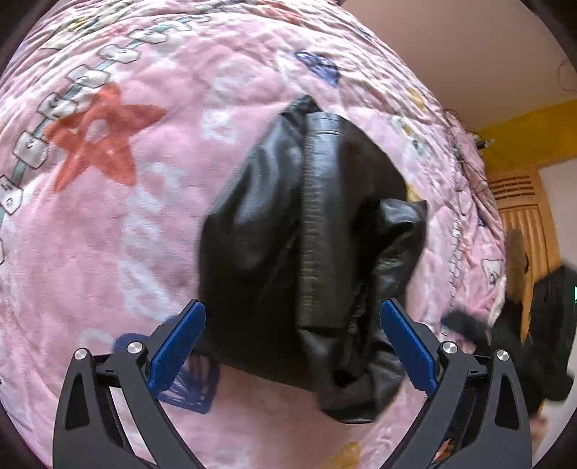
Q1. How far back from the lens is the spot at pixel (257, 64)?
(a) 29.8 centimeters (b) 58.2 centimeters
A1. (a)

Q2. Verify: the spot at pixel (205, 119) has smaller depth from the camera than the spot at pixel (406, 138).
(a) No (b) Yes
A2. (b)

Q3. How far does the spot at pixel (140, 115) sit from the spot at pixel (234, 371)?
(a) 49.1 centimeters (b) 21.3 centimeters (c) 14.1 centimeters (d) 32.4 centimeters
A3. (d)

